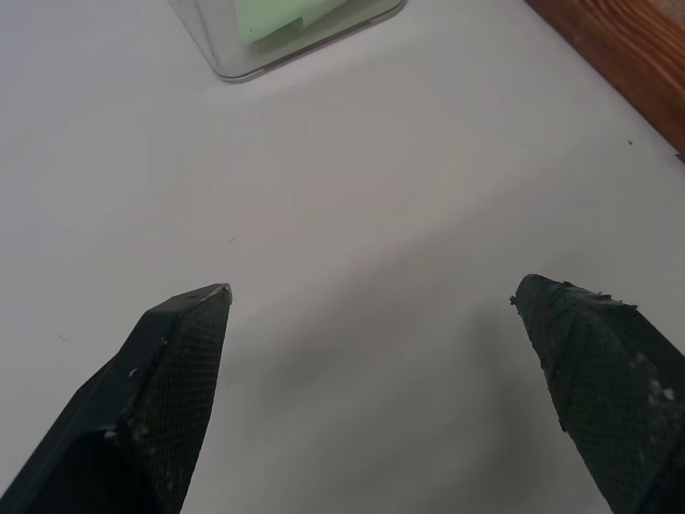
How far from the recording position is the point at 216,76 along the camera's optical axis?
187 millimetres

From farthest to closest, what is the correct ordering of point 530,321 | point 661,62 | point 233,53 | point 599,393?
point 233,53 > point 661,62 > point 530,321 > point 599,393

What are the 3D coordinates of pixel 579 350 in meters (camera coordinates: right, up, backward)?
(0.043, -0.016, -0.077)

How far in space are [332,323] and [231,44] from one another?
4.73 inches

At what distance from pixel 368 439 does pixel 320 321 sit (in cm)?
3.8

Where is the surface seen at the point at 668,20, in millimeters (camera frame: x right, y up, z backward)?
(114, 85, -149)

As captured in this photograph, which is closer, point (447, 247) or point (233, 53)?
point (447, 247)

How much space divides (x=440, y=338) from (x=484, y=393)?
0.067 feet

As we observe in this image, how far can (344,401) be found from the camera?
0.387 feet

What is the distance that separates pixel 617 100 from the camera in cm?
15.2

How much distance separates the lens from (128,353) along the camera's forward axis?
66mm

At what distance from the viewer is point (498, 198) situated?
0.142 m

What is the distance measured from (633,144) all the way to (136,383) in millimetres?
163

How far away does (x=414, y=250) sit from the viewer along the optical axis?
139 millimetres

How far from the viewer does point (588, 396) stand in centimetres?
7.5

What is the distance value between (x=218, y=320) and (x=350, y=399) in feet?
0.151

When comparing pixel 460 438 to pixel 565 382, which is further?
pixel 460 438

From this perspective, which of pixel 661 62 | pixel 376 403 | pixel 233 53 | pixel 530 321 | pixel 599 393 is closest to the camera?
pixel 599 393

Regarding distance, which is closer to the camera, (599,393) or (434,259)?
(599,393)

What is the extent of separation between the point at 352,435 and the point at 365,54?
15.1 centimetres

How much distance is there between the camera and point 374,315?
132mm

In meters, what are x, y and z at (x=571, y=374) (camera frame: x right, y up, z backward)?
(0.042, -0.021, -0.079)

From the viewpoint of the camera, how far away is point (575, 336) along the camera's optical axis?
7.8cm
